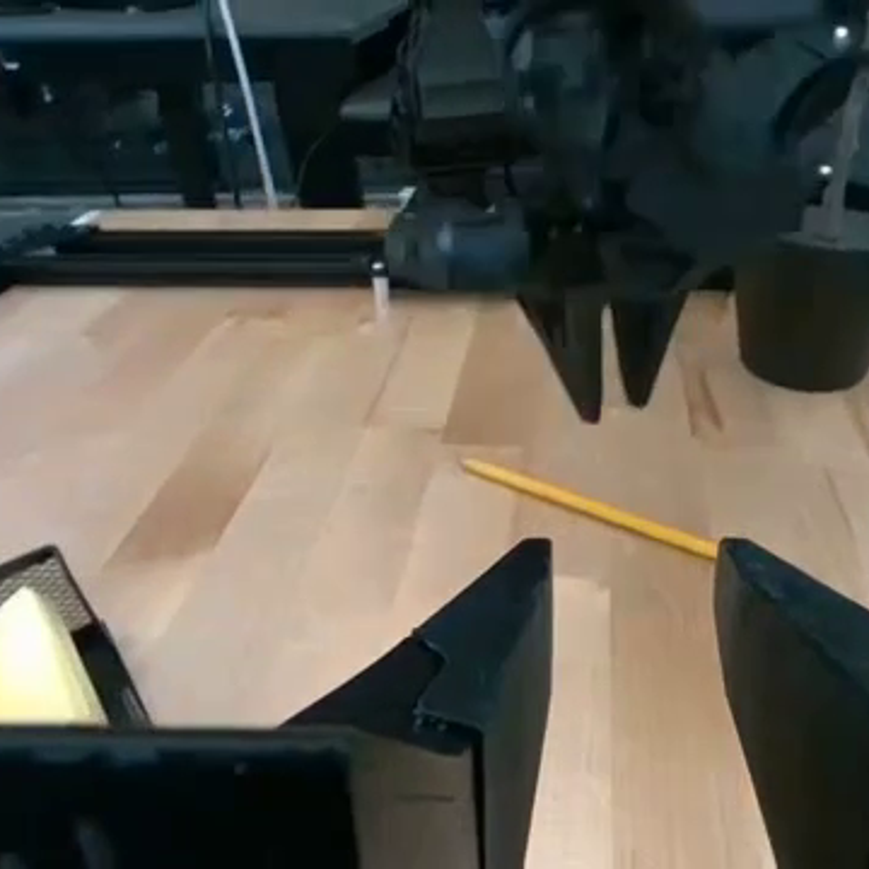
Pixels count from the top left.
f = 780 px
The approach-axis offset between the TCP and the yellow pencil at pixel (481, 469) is 0.295 metres.
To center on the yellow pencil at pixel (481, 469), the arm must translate left.
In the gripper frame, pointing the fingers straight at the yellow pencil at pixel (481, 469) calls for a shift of 0.048 metres to the left and 0.103 metres down.
